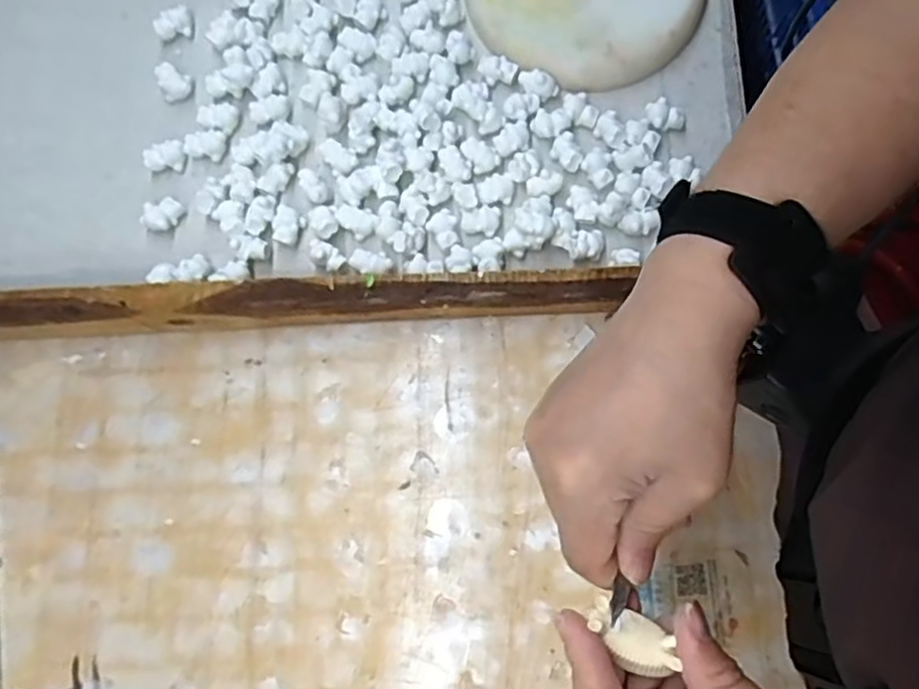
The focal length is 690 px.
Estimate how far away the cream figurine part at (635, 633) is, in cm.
26.1
